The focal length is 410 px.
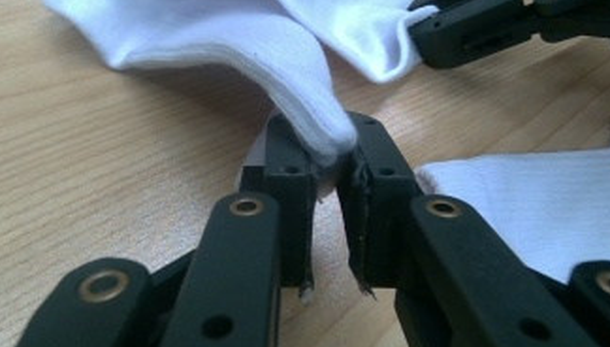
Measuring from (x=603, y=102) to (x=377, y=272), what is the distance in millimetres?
167

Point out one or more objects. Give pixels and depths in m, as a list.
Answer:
- crumpled white cotton sock (234, 6): 0.121 m

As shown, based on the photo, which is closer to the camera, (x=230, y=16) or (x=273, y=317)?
(x=273, y=317)

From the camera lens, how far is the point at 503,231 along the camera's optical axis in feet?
0.409

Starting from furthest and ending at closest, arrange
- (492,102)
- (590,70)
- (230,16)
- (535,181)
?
(590,70) > (492,102) > (535,181) > (230,16)

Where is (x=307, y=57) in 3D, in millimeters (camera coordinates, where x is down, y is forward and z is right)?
(-28, 99, 1)

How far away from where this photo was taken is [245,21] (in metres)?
0.108

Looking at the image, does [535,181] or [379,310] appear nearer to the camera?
[379,310]

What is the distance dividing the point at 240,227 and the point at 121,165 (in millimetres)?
70

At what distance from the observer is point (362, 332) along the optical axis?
0.116 meters

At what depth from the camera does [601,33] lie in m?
0.129

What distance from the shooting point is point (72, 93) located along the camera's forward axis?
0.129m

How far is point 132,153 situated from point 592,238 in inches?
5.89

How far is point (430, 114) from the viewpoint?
160 mm

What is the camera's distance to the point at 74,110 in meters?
0.127

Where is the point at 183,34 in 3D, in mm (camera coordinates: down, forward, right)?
(-41, 118, -36)

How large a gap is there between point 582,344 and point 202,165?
10.5cm

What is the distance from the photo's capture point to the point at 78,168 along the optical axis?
119 mm
